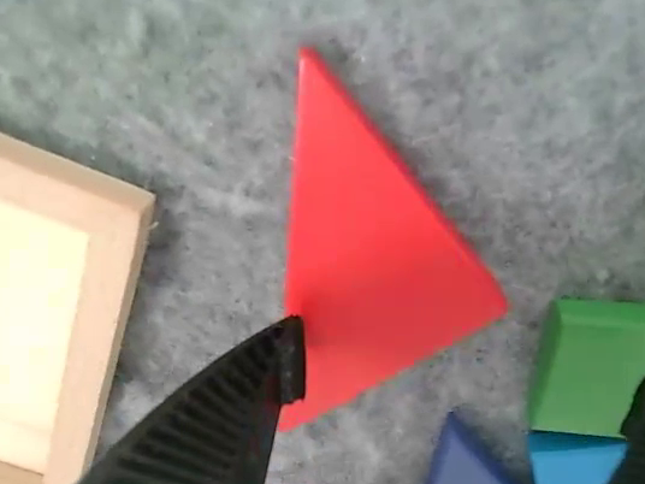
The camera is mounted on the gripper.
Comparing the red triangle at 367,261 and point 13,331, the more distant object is point 13,331.
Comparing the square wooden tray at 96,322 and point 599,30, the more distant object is the square wooden tray at 96,322.
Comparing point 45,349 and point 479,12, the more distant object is point 45,349.
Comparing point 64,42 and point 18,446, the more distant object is point 18,446.
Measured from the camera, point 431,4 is 10 cm away.
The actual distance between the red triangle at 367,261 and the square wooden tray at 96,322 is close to 6 cm.
